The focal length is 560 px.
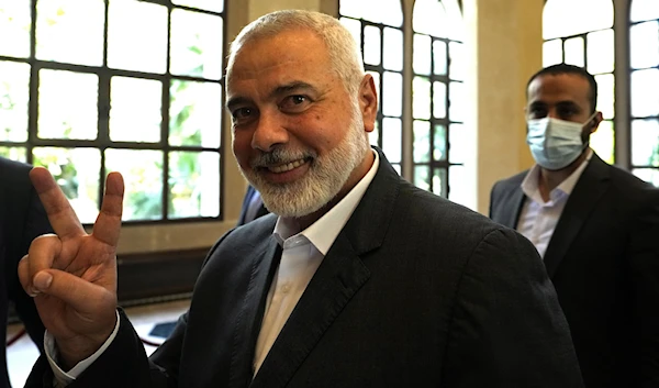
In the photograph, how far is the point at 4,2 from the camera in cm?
381

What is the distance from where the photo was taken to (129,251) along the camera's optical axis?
4.19m

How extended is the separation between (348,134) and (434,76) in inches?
231

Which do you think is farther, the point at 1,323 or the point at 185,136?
the point at 185,136

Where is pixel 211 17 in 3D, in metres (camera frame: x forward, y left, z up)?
(4.78, 1.01, 1.51)

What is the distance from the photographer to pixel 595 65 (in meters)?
7.19

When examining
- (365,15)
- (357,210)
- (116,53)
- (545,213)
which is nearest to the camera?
(357,210)

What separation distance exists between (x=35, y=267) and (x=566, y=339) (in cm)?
100

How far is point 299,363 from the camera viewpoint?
1048mm

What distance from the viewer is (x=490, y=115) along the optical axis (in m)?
6.77

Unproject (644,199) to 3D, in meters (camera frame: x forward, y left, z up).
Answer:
(2.03, -1.14, -0.02)

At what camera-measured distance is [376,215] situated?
3.87 ft

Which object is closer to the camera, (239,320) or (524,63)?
(239,320)

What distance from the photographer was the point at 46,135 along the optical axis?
4.00m

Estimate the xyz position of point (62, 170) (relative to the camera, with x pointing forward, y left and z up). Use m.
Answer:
(4.09, 1.96, 0.17)

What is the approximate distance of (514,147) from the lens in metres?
6.88

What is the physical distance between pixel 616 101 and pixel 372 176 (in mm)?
6773

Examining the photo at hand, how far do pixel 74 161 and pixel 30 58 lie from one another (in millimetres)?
763

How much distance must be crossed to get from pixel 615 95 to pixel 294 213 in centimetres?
693

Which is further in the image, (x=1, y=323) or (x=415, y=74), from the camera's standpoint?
(x=415, y=74)

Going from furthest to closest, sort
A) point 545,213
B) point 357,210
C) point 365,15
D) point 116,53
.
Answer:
point 365,15
point 116,53
point 545,213
point 357,210

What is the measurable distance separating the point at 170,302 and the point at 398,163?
3214 millimetres

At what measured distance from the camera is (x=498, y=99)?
681 centimetres
